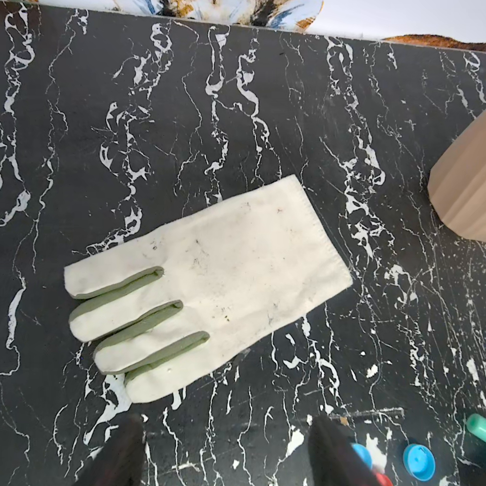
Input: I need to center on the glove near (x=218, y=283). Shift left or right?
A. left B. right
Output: A
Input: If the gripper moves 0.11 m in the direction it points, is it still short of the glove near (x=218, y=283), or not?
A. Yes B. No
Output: A
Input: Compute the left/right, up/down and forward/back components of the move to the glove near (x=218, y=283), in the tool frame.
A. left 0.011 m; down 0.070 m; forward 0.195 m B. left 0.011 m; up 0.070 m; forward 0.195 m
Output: A
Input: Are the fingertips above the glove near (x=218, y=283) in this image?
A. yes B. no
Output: B
